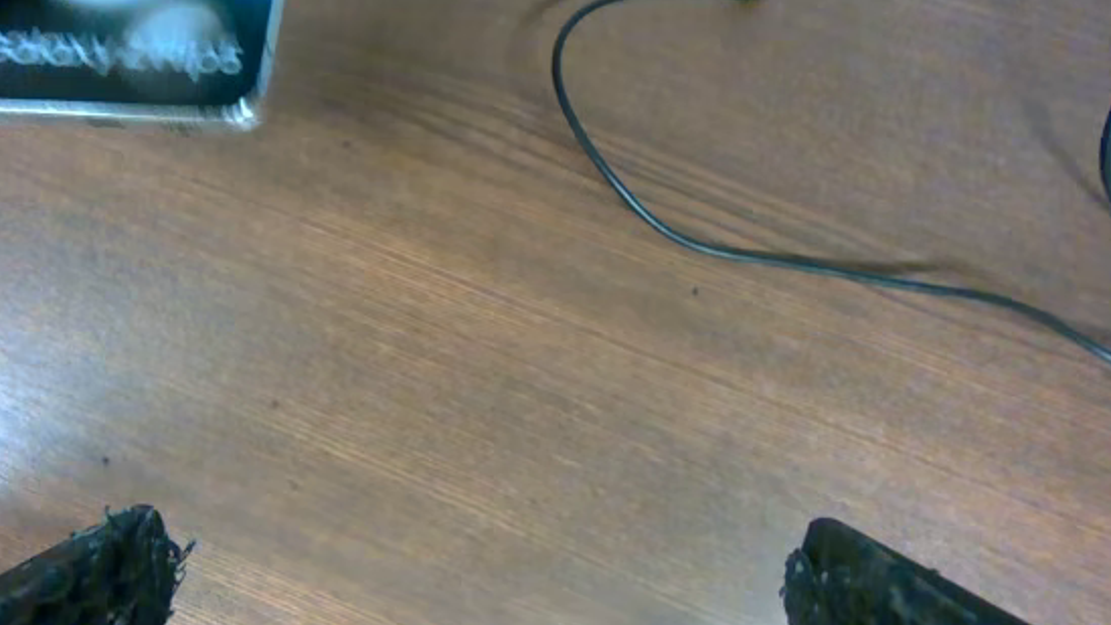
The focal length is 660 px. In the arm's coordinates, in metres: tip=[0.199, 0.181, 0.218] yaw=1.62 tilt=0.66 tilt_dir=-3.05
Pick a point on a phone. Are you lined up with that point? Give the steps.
Phone: pixel (122, 31)
Going straight down, the gripper lands at: (505, 483)
Gap right in the picture ≈ -0.081 m
Gap up in the picture ≈ 0.102 m
Picture right, in the arm's axes = (cos(yaw), sin(yaw)) = (cos(1.62), sin(1.62)) = (-0.049, 0.999)
Picture up, in the arm's axes = (-sin(yaw), cos(yaw)) = (-0.999, -0.049)
Move = gap right × picture right + gap up × picture up = -0.081 × (-0.049, 0.999) + 0.102 × (-0.999, -0.049) = (-0.098, -0.086) m
New position = tip + move = (0.199, 0.181) + (-0.098, -0.086) = (0.101, 0.095) m
Length of the move = √((-0.098)² + (-0.086)²) = 0.130 m
Lined up (within 0.02 m)? 0.130 ≥ 0.02, so no
